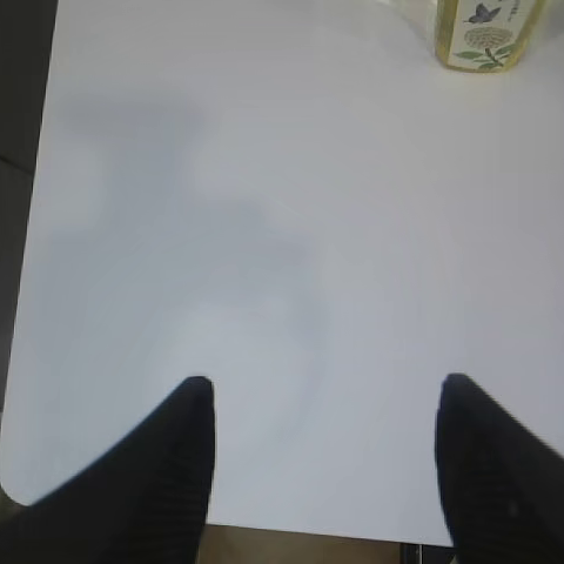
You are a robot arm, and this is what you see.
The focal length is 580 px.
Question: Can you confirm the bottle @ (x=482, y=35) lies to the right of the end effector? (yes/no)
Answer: Yes.

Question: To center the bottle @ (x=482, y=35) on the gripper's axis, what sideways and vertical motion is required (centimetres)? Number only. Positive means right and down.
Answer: [9.9, -7.5]

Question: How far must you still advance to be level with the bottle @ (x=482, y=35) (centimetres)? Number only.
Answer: 28.1

